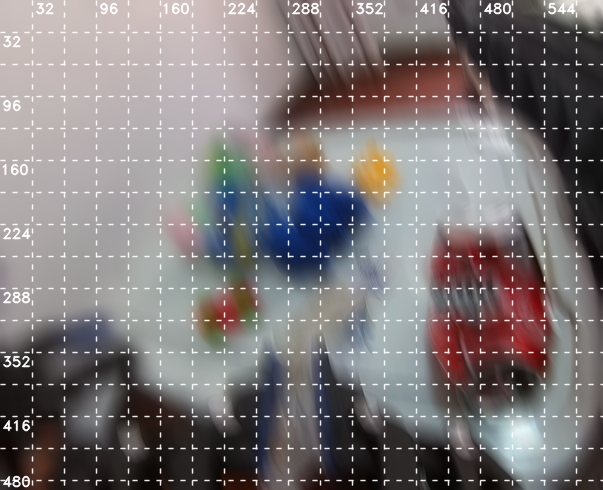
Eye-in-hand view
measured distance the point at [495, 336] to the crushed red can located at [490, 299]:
69mm
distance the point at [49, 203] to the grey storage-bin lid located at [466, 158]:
819mm
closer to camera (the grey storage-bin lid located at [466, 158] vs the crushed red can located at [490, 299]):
the crushed red can
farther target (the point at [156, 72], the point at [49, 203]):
the point at [156, 72]
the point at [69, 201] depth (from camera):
576mm
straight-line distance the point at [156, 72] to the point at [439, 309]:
1031mm
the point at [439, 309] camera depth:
208mm
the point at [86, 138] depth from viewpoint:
606mm
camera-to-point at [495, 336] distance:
133mm
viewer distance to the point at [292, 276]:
297mm
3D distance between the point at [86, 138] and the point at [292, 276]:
709mm
